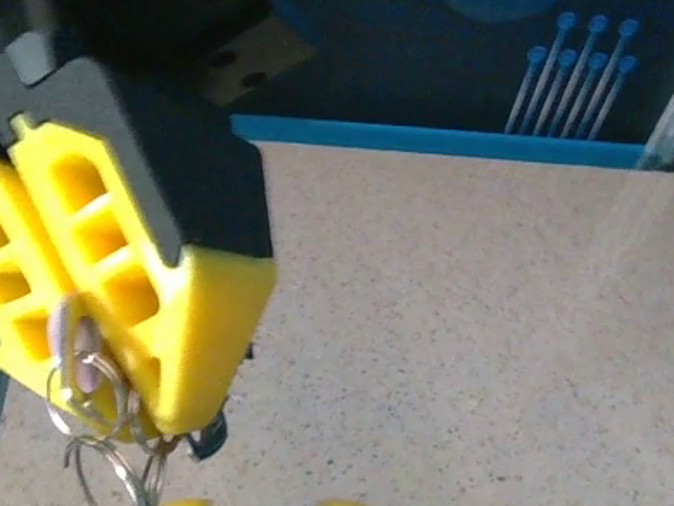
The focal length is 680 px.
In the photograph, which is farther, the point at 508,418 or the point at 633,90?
the point at 633,90

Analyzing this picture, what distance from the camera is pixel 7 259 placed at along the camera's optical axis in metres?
0.126

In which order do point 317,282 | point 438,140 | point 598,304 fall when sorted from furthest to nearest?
point 438,140
point 598,304
point 317,282

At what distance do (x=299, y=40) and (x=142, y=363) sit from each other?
83 mm

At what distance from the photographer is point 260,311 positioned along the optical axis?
14.2 cm

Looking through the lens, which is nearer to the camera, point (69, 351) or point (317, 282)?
point (69, 351)

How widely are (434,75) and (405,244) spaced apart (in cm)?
25.5

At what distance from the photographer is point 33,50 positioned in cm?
11.4

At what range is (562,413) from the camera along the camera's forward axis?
472 mm

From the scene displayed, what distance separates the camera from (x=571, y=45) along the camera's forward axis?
774mm

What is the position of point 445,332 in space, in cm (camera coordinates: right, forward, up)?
(7.9, 51.2, -5.9)

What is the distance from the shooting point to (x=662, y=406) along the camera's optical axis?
1.635 feet

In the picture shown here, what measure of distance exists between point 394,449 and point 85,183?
13.00 inches

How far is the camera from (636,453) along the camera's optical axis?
1.503ft

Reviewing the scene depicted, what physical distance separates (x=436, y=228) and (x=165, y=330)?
1.694 ft

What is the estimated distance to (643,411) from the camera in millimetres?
491

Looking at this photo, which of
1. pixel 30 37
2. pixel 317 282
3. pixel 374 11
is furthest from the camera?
pixel 374 11

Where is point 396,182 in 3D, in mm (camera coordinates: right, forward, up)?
(56, 673, 68)

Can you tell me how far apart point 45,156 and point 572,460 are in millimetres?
409

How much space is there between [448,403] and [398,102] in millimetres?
413

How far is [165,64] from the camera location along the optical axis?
0.151m

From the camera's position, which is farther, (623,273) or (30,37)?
(623,273)

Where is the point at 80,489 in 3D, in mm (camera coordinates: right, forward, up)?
(-137, 344, -127)
